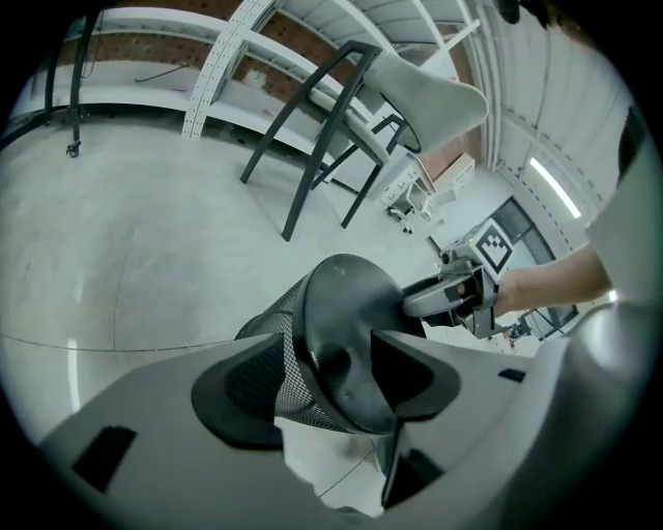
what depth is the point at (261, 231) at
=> 48.3 centimeters
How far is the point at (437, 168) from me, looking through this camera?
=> 249.7 centimeters
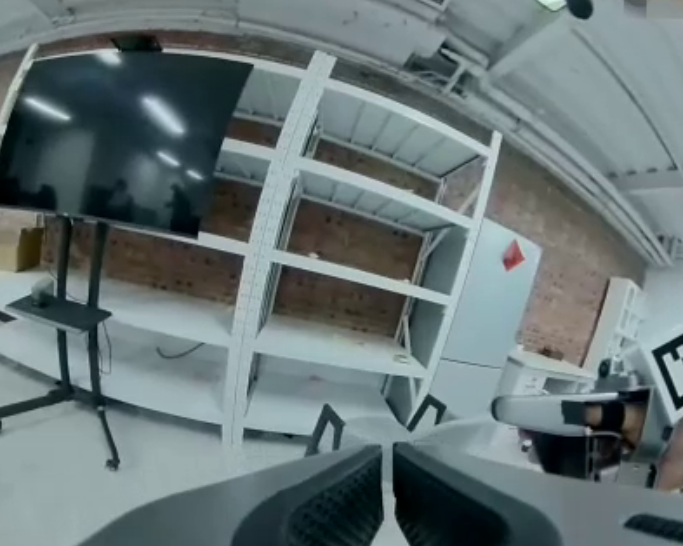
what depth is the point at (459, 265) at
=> 128.5 centimeters
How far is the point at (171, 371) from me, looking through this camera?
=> 142.9 centimeters
